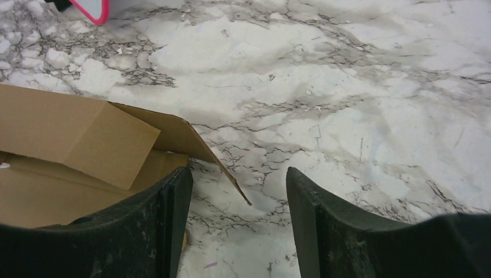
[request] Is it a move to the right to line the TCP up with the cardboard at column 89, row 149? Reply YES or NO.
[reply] NO.
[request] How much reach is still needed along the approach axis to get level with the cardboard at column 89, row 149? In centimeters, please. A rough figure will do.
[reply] 1 cm.
